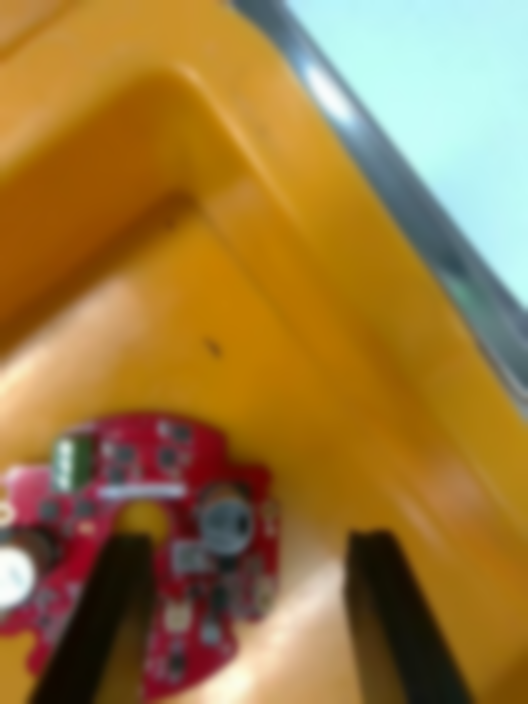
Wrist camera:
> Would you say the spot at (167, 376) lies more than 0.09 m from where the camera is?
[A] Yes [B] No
A
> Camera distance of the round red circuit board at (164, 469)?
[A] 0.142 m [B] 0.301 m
A
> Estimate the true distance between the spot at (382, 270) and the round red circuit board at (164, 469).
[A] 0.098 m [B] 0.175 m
A
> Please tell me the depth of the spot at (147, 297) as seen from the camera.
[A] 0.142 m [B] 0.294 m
A
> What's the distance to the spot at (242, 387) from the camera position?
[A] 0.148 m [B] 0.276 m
A
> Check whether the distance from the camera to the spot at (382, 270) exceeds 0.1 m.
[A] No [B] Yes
A
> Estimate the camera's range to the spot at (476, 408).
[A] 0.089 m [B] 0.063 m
A
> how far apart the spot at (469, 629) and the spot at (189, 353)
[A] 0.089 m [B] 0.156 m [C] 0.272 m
B
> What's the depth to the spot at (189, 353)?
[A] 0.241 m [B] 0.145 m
B
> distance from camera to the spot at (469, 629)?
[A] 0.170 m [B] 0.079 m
A
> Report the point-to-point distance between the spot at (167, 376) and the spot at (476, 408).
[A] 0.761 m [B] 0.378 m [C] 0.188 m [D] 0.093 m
D
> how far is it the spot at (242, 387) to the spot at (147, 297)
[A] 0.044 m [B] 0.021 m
A
